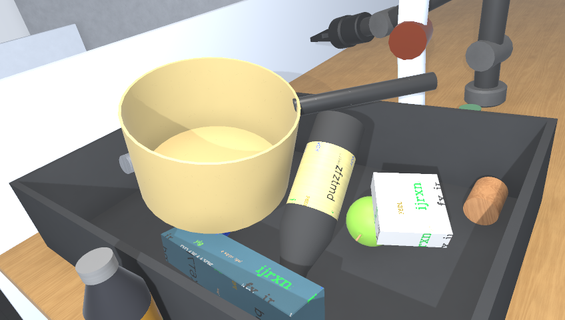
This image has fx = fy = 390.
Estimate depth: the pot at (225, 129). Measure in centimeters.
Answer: 57.6
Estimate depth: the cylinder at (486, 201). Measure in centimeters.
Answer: 46.8
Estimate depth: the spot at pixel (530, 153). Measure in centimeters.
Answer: 48.2
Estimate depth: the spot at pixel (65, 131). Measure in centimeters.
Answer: 71.1
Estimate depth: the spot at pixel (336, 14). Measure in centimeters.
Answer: 134.1
